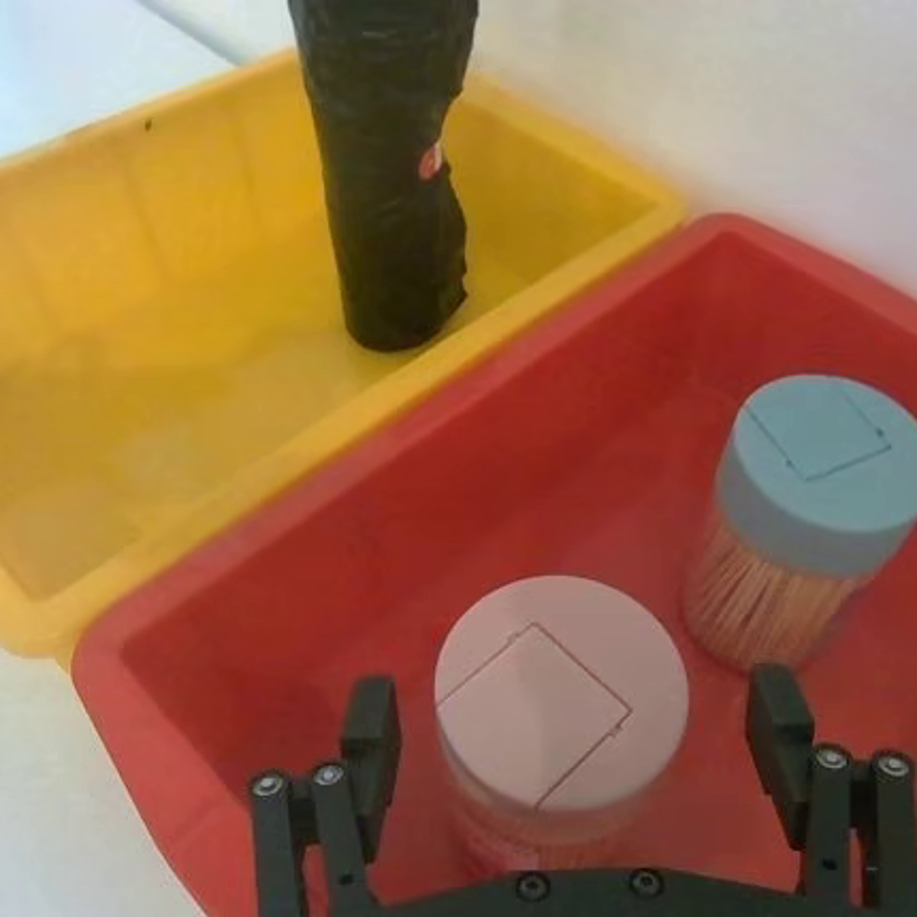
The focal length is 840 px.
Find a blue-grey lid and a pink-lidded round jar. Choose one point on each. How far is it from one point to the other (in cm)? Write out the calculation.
Blue-grey lid: at (834, 459), depth ~ 19.9 cm
Pink-lidded round jar: at (555, 717), depth ~ 15.6 cm
Offset across the image ~ 8.4 cm
Depth offset = 19.9 - 15.6 = 4.3 cm
Distance = sqrt(offset across the image**2 + depth offset**2) = sqrt(8.4**2 + 4.3**2) = 9.4 cm
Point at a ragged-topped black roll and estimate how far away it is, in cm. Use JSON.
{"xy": [384, 173], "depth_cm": 26.7}
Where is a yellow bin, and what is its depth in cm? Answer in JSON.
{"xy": [67, 276], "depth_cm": 30.9}
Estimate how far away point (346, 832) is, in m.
0.14
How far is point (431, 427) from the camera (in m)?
0.22
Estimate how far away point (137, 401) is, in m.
0.31
